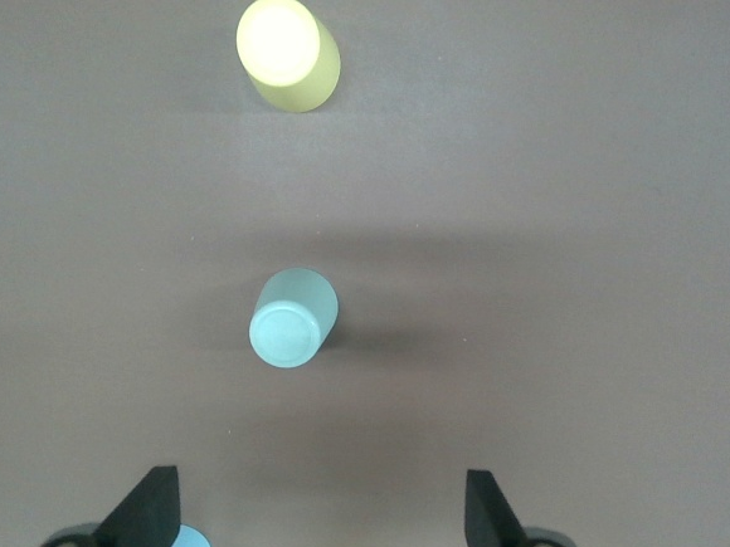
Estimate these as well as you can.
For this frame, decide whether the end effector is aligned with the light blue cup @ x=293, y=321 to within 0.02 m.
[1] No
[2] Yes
[1] No
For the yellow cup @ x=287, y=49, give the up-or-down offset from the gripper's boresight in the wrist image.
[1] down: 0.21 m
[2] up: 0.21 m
[2] up: 0.21 m
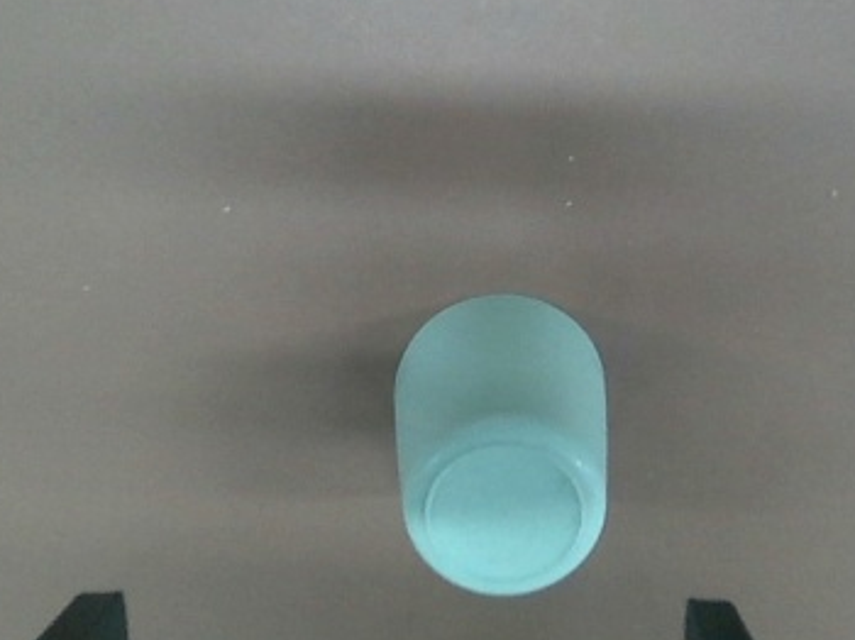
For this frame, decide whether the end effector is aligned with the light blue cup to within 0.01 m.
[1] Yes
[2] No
[2] No
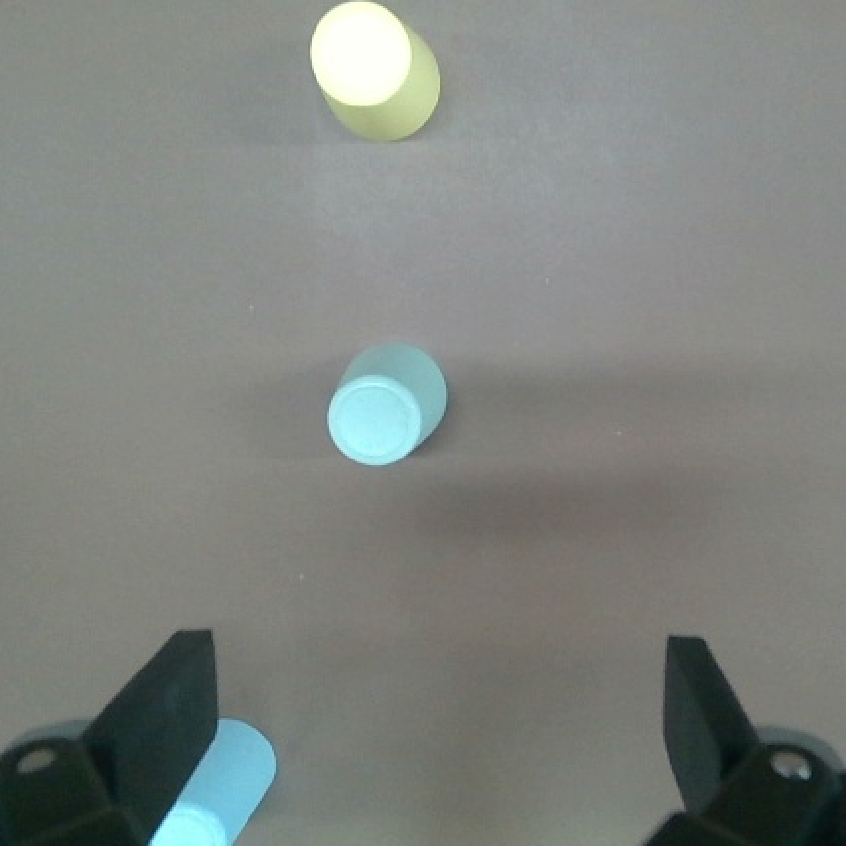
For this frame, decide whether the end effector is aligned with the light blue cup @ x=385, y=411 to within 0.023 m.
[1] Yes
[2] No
[2] No
